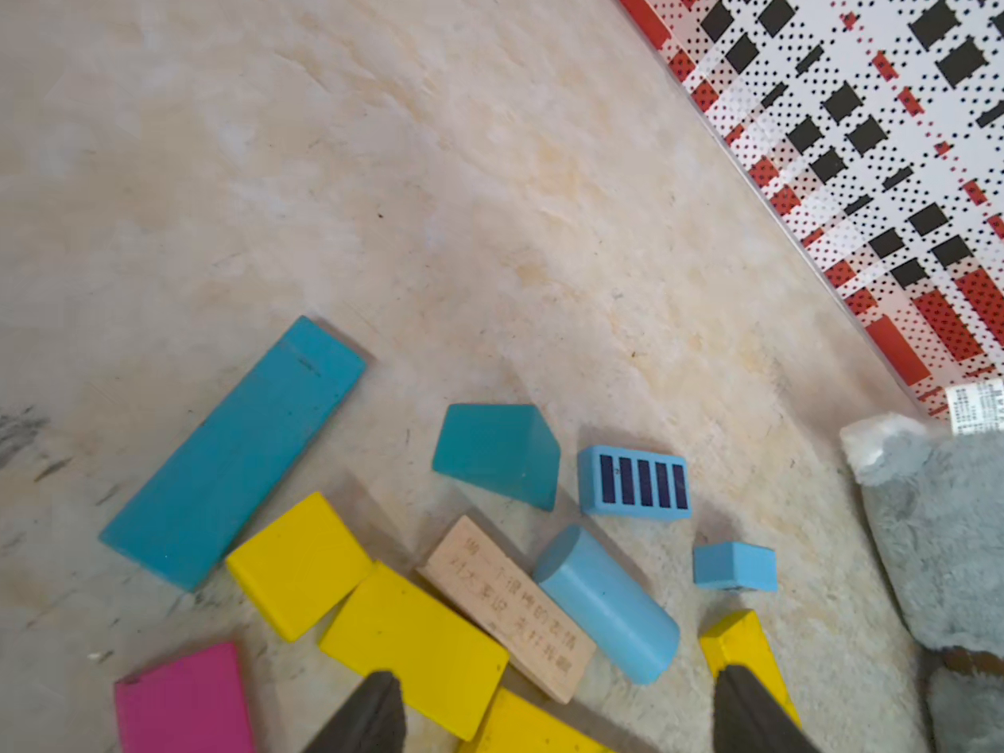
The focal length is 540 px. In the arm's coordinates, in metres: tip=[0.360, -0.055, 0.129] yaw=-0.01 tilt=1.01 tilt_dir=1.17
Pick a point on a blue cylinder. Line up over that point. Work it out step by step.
Blue cylinder: pixel (605, 602)
Going straight down, the gripper lands at: (381, 676)
Offset right in the image ≈ 0.077 m
Offset up in the image ≈ 0.024 m
Image right, in the arm's axes = (cos(yaw), sin(yaw)) = (cos(-0.01), sin(-0.01)) = (1.000, -0.010)
Image up, in the arm's axes = (-sin(yaw), cos(yaw)) = (0.010, 1.000)
Move = offset right * image right + offset up * image up = 0.077 * (1.000, -0.010) + 0.024 * (0.010, 1.000) = (0.077, 0.023) m
New position = tip + move = (0.360, -0.055) + (0.077, 0.023) = (0.437, -0.032) m
Distance to move = sqrt(0.077^2 + 0.023^2) = 0.080 m
Lined up before the move (within 0.02 m)? 0.080 >= 0.02, so no
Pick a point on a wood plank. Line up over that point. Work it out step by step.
Wood plank: pixel (509, 610)
Going straight down, the gripper lands at: (381, 676)
Offset right in the image ≈ 0.042 m
Offset up in the image ≈ 0.020 m
Image right, in the arm's axes = (cos(yaw), sin(yaw)) = (cos(-0.01), sin(-0.01)) = (1.000, -0.010)
Image up, in the arm's axes = (-sin(yaw), cos(yaw)) = (0.010, 1.000)
Move = offset right * image right + offset up * image up = 0.042 * (1.000, -0.010) + 0.020 * (0.010, 1.000) = (0.042, 0.020) m
New position = tip + move = (0.360, -0.055) + (0.042, 0.020) = (0.402, -0.035) m
Distance to move = sqrt(0.042^2 + 0.020^2) = 0.047 m
Lined up before the move (within 0.02 m)? 0.047 >= 0.02, so no
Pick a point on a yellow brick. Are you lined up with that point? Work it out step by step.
Yellow brick: pixel (414, 646)
Going straight down, the gripper lands at: (381, 676)
Offset right in the image ≈ 0.006 m
Offset up in the image ≈ 0.009 m
Image right, in the arm's axes = (cos(yaw), sin(yaw)) = (cos(-0.01), sin(-0.01)) = (1.000, -0.010)
Image up, in the arm's axes = (-sin(yaw), cos(yaw)) = (0.010, 1.000)
Move = offset right * image right + offset up * image up = 0.006 * (1.000, -0.010) + 0.009 * (0.010, 1.000) = (0.006, 0.009) m
New position = tip + move = (0.360, -0.055) + (0.006, 0.009) = (0.366, -0.046) m
Distance to move = sqrt(0.006^2 + 0.009^2) = 0.011 m
Lined up (within 0.02 m)? 0.011 < 0.02, so yes
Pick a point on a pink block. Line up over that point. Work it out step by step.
Pink block: pixel (184, 745)
Going straight down, the gripper lands at: (381, 676)
Offset right in the image ≈ -0.055 m
Offset up in the image ≈ -0.015 m
Image right, in the arm's axes = (cos(yaw), sin(yaw)) = (cos(-0.01), sin(-0.01)) = (1.000, -0.010)
Image up, in the arm's axes = (-sin(yaw), cos(yaw)) = (0.010, 1.000)
Move = offset right * image right + offset up * image up = -0.055 * (1.000, -0.010) + (-0.015) * (0.010, 1.000) = (-0.055, -0.014) m
New position = tip + move = (0.360, -0.055) + (-0.055, -0.014) = (0.305, -0.069) m
Distance to move = sqrt((-0.055)^2 + (-0.014)^2) = 0.057 m
Lined up before the move (within 0.02 m)? 0.057 >= 0.02, so no
